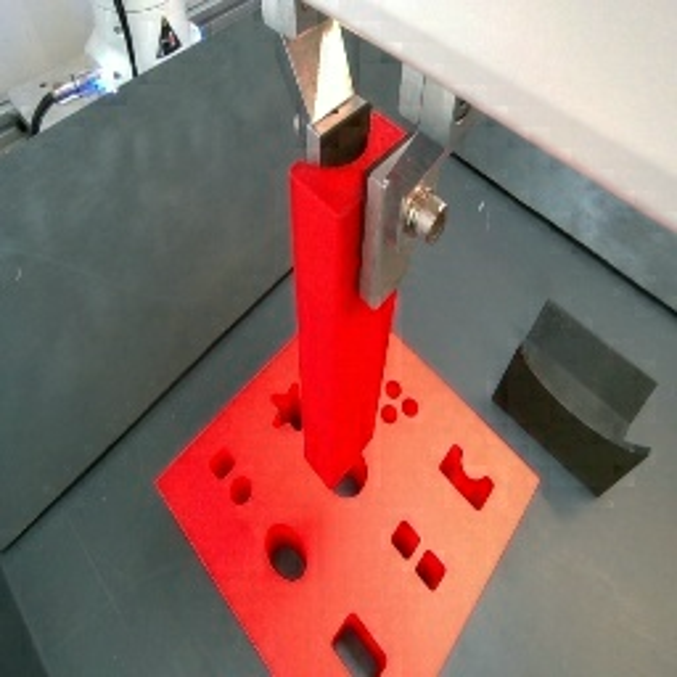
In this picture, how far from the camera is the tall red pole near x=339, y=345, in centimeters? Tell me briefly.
Roughly 16.1 centimeters.

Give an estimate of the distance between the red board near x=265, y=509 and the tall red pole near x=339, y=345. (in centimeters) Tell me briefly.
20.3 centimeters or so.

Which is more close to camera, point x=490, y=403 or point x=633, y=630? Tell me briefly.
That would be point x=633, y=630.

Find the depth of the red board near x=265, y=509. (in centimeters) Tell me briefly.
I'd estimate 33.0 centimeters.

